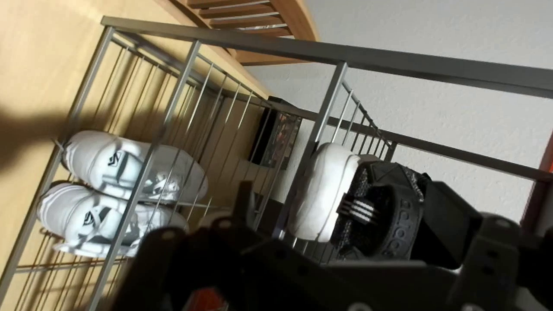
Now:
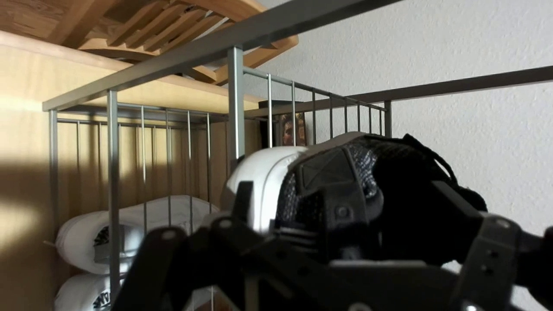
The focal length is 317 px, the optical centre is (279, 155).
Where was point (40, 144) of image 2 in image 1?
[85, 51]
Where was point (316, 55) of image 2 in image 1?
[330, 77]
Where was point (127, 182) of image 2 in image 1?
[139, 117]
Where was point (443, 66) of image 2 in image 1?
[430, 131]
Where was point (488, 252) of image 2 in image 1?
on the gripper
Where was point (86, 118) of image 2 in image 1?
[133, 47]
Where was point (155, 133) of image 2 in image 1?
[180, 85]
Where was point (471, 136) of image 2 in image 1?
hidden
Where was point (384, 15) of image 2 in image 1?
hidden
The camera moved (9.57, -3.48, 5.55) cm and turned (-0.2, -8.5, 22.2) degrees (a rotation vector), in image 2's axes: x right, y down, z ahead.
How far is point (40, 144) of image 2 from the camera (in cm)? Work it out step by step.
In image 1: (85, 51)
Lens distortion: small
With the camera's turn undone = (85, 51) rotated by (0.2, 8.5, -22.2) degrees = (121, 124)
Shift in x = 121 − 40 = 81 px
Pixels from centre = 121 − 279 = -158 px
Depth = (focal length × move right − pixels from centre × move ahead) ÷ shift = (317 × 9.57 − (-158) × 5.55) ÷ 81 = (3033.69 − (-876.9)) ÷ 81 = 3910.59 ÷ 81 = 48.3 cm
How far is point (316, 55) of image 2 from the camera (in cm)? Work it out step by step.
In image 1: (330, 77)
Lens distortion: small
With the camera's turn undone = (330, 77) rotated by (0.2, 8.5, -22.2) degrees = (344, 51)
Shift in x = 344 − 316 = 28 px
Pixels from centre = 344 − 279 = 65 px
Depth = (focal length × move right − pixels from centre × move ahead) ÷ shift = (317 × 9.57 − 65 × 5.55) ÷ 28 = (3033.69 − 360.75) ÷ 28 = 2672.94 ÷ 28 = 95.5 cm
